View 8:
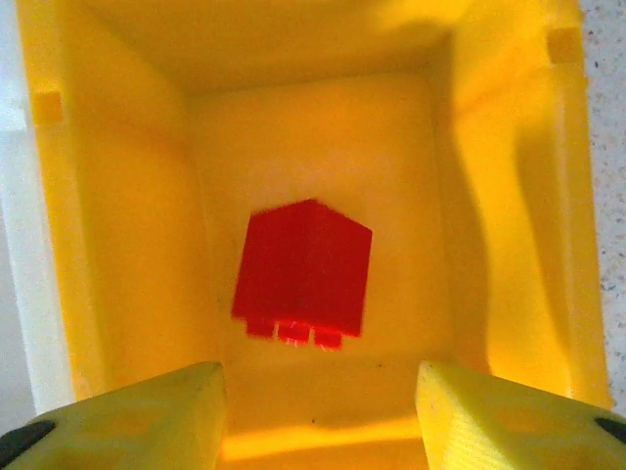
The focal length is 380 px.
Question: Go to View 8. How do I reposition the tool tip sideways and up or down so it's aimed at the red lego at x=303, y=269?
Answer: 5 mm to the left; 13 mm up

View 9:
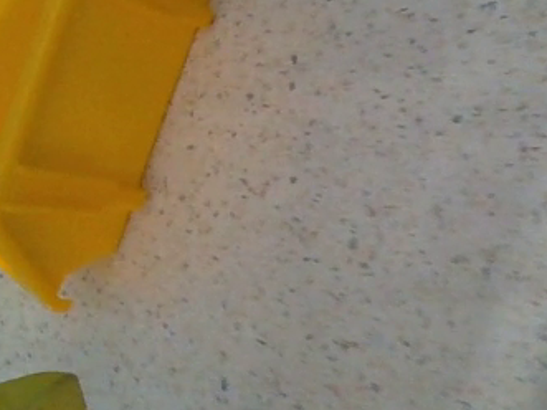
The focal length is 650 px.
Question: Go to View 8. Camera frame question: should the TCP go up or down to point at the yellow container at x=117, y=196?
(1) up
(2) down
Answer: (1)

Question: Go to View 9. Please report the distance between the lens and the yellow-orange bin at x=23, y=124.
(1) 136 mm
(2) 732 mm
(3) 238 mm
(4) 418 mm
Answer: (3)

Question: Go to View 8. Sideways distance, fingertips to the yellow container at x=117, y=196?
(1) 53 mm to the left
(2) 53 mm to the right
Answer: (1)

